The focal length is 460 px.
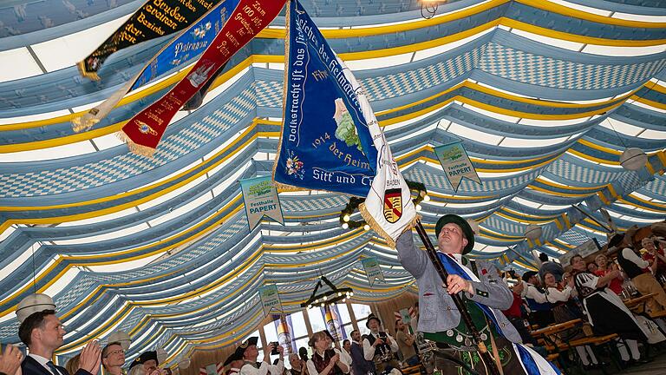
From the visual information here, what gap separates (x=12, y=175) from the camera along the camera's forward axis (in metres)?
4.75

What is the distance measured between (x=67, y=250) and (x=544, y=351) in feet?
22.0

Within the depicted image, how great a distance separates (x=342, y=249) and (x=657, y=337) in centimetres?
959

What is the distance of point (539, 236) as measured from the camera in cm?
1385

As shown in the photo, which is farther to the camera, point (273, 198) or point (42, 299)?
point (273, 198)

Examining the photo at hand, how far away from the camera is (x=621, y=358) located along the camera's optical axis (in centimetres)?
550

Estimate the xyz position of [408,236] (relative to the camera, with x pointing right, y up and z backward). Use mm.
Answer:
(353, -228, -2127)

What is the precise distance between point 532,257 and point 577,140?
6.25 metres

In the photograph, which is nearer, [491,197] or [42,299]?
[42,299]

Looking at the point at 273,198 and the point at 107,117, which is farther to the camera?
the point at 273,198

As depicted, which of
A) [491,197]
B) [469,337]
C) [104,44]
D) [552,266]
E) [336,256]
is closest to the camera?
[469,337]

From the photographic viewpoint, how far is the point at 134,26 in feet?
8.36

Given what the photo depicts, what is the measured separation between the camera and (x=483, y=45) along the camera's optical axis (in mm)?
6637

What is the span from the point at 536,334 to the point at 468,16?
4.03m

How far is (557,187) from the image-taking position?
11773mm

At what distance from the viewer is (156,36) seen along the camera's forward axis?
2.66m

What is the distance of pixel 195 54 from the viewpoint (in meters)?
2.83

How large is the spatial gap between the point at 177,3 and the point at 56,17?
1.31 meters

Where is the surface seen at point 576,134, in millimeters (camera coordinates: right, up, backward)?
(5111, 1102, -9594)

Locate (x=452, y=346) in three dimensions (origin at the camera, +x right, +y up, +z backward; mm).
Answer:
(545, -728, -2088)

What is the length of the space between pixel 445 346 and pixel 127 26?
2.36m

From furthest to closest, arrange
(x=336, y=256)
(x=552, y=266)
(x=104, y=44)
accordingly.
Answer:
(x=336, y=256) > (x=552, y=266) > (x=104, y=44)

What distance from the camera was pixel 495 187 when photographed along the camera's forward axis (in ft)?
36.6
